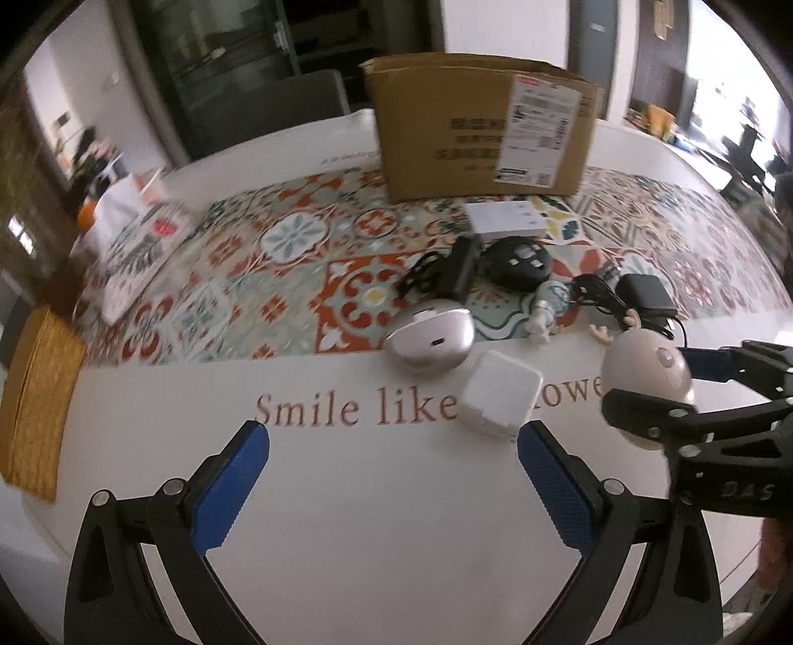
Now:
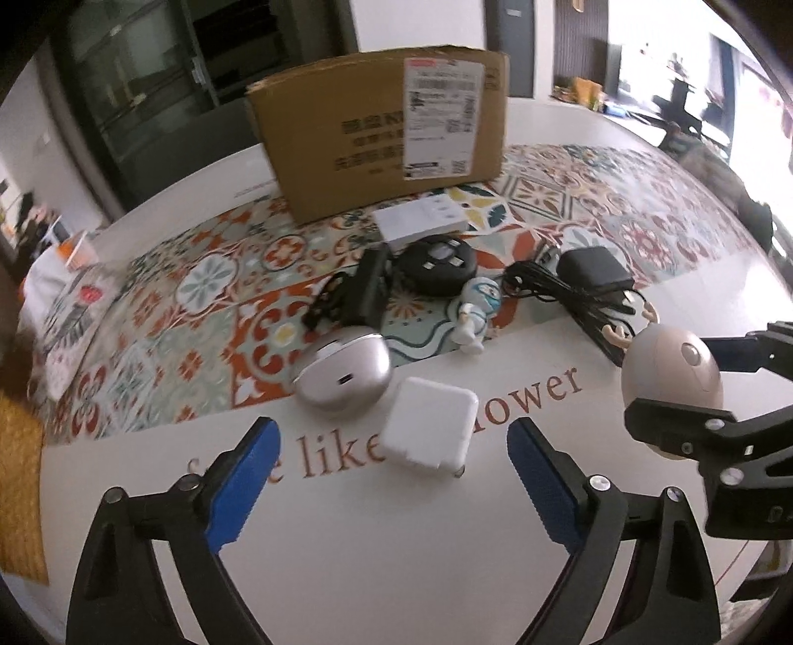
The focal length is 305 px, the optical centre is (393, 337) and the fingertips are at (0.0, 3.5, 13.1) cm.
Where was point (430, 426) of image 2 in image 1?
[505, 393]
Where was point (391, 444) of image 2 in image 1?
[470, 402]
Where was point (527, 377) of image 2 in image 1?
[579, 372]
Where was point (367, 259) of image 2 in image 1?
[460, 245]
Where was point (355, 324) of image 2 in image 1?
[447, 298]
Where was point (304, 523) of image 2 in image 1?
[372, 464]
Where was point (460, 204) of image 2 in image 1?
[540, 213]
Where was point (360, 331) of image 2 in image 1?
[451, 304]
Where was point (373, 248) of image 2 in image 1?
[467, 236]
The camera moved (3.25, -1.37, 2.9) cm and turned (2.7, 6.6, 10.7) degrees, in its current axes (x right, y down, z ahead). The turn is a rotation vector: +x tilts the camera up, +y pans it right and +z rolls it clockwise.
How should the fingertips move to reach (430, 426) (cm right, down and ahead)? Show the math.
In image 1: (505, 393)
Lens distortion: too large to triangulate
Depth by eye ≈ 14.2 cm
Right of the camera ≈ 1.8 cm
Down from the camera ≈ 4.3 cm
Offset = (right, down, depth) - fingertips = (1.8, 4.3, 14.2) - (0.0, 3.5, 13.1) = (1.8, 0.8, 1.1) cm
If I closed now, would that point be between the fingertips? maybe
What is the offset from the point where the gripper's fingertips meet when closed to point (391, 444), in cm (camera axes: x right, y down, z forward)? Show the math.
In image 1: (470, 402)
Lens distortion: too large to triangulate
Depth by eye ≈ 14.0 cm
Right of the camera ≈ -0.1 cm
Down from the camera ≈ 5.1 cm
Offset = (right, down, depth) - fingertips = (-0.1, 5.1, 14.0) - (0.0, 3.5, 13.1) = (-0.1, 1.6, 0.9) cm
If I closed now, would that point be between the fingertips? no
